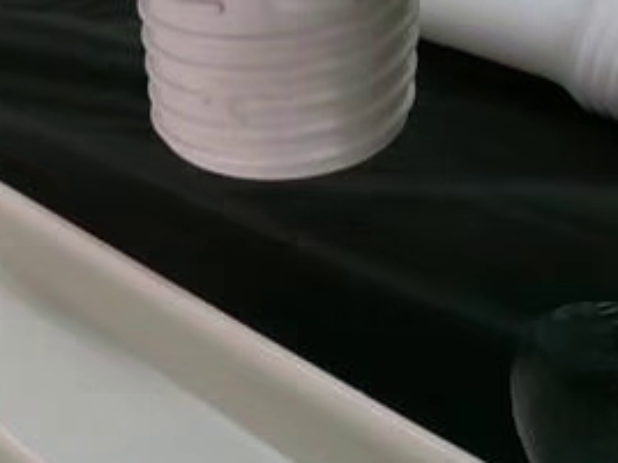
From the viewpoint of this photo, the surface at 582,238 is 30.6 centimeters away.
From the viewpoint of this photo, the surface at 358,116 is 14.5 centimeters away.
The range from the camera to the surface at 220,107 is 14.2 centimeters.
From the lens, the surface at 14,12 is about 48.9 centimeters away.
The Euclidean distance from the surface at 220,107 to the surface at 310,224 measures 16.9 centimeters.
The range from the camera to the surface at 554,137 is 35.0 centimeters.
